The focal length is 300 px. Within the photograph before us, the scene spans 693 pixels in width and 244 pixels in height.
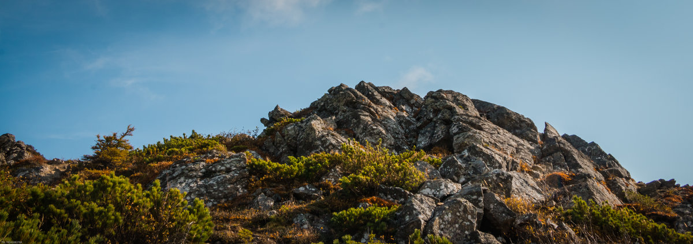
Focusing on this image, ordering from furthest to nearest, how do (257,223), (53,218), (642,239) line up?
(257,223) > (642,239) > (53,218)

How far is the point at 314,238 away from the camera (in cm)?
798

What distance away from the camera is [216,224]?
8953 millimetres

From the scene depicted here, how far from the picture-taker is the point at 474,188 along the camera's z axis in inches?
355

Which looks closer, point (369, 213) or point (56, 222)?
point (56, 222)

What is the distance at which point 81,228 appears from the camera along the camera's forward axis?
5.64m

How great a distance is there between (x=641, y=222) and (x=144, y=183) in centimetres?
1754

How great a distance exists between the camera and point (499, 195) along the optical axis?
998cm

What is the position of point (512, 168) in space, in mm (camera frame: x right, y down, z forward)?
(9351, 2618, 17000)

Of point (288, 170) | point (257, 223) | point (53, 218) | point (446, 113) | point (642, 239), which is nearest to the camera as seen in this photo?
point (53, 218)

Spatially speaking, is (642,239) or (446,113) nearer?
(642,239)

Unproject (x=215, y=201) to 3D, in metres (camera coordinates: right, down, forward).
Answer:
(-5.19, 3.13, 11.91)

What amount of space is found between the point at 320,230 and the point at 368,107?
16.6m

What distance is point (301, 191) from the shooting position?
1191 cm

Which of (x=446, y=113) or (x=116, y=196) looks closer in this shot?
(x=116, y=196)

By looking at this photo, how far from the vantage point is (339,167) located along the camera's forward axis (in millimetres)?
13836

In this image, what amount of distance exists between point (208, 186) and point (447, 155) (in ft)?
43.2

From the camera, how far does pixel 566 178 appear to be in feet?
51.5

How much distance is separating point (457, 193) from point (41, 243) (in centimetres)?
941

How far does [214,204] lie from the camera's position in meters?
11.7

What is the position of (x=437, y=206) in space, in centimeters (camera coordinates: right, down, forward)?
(255, 238, 848)

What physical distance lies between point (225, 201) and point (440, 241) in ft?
28.9

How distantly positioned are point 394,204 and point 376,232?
1978 millimetres
